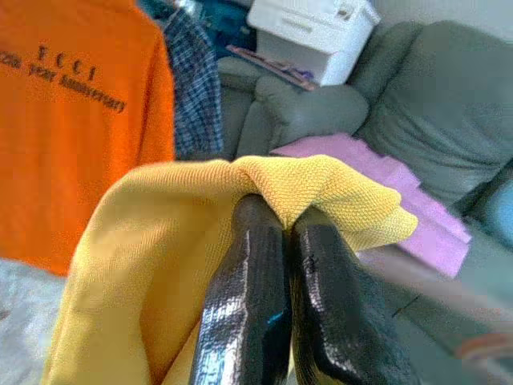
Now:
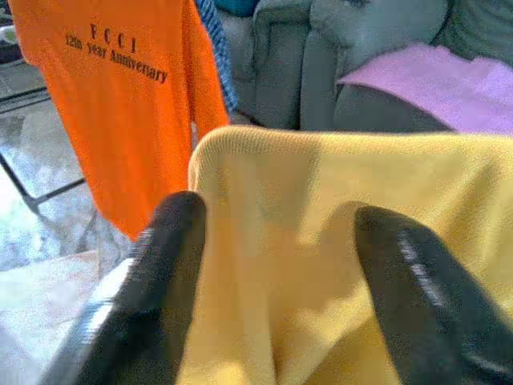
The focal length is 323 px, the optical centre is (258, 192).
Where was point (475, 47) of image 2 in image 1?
[387, 148]
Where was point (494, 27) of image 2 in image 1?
[400, 136]
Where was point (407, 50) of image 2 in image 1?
[334, 137]
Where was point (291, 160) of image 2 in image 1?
moved
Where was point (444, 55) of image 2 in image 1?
[362, 148]
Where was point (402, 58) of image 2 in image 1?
[329, 143]
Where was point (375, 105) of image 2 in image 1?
hidden
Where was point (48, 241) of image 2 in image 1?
out of view
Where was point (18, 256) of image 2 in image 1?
out of view
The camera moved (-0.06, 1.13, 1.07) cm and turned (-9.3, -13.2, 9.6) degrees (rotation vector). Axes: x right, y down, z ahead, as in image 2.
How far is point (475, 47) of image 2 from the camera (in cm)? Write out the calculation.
Match in image 1: (387, 148)
Lens distortion: small
With the camera's turn undone = (387, 148) rotated by (9.3, 13.2, -9.6) degrees = (476, 51)
Shift in y = 51 - 47 = 4 px, too small to triangulate
Estimated depth ~ 104.1 cm
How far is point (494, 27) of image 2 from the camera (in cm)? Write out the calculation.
Match in image 1: (400, 136)
Lens distortion: small
With the camera's turn undone = (400, 136) rotated by (9.3, 13.2, -9.6) degrees = (492, 32)
Shift in y = 32 - 27 = 5 px, too small to triangulate
Estimated depth ~ 100.5 cm
